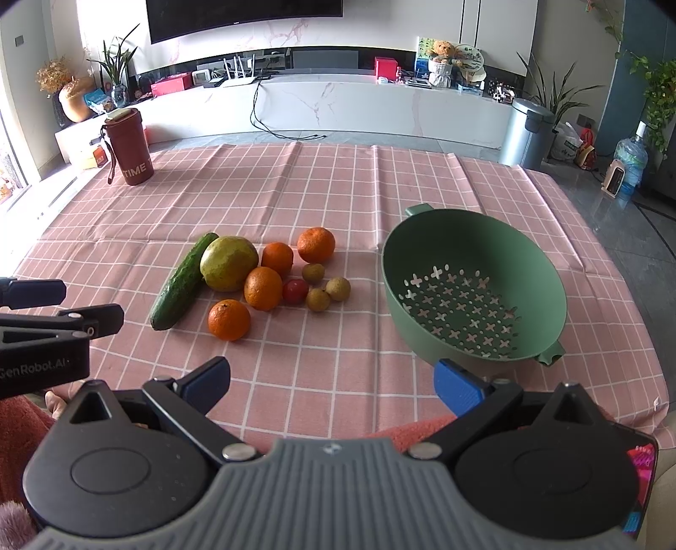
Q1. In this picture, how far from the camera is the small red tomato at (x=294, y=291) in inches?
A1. Somewhere near 13.2 inches.

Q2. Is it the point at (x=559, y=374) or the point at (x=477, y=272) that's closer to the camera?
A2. The point at (x=559, y=374), by the look of it.

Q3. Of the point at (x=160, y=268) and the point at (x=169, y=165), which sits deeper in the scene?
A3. The point at (x=169, y=165).

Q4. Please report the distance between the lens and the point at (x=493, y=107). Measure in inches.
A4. Roughly 56.4 inches from the viewpoint.

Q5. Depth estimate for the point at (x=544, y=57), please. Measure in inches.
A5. 49.9 inches.

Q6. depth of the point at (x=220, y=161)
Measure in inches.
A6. Its depth is about 23.0 inches.

